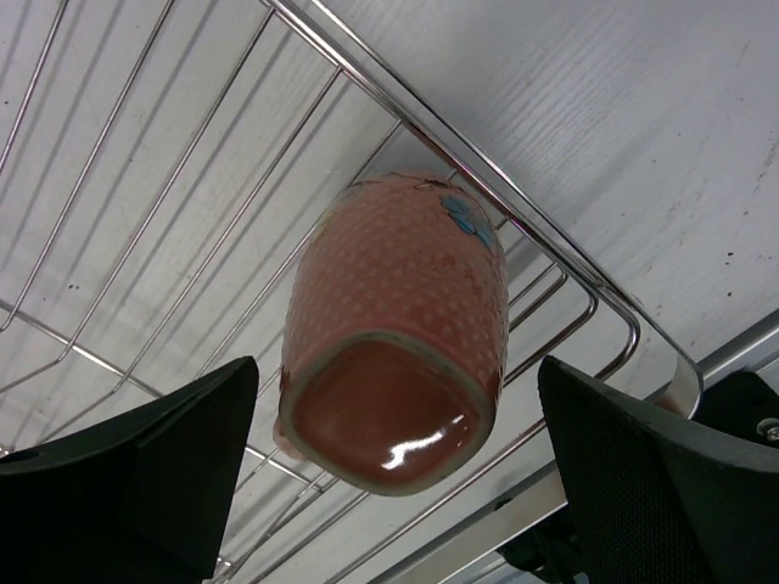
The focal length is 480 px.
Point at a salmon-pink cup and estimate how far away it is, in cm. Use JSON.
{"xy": [393, 355], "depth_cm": 11.0}
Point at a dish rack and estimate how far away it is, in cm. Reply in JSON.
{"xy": [179, 298], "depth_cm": 25.8}
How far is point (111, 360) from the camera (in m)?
0.281
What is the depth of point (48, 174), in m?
0.229
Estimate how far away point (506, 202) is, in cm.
21.6
